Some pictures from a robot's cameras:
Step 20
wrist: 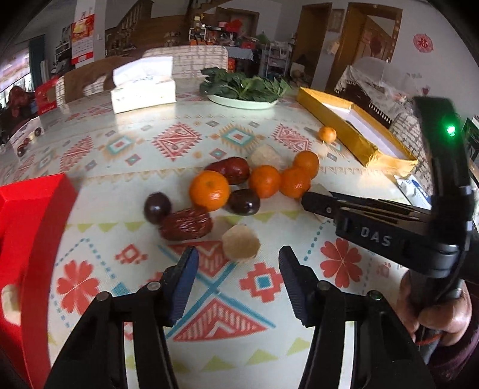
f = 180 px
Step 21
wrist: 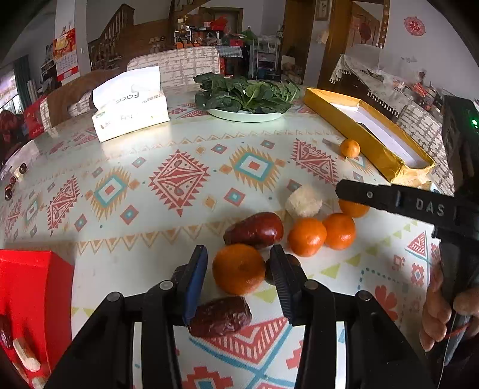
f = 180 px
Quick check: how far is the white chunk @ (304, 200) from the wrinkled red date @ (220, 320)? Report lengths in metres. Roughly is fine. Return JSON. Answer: {"answer_m": 0.11}
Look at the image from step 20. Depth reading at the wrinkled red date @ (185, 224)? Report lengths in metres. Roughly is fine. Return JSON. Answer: {"answer_m": 0.13}
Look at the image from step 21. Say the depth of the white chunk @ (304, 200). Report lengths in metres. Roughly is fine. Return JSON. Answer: {"answer_m": 0.15}
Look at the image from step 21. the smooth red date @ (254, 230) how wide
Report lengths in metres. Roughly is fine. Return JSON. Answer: {"answer_m": 0.03}
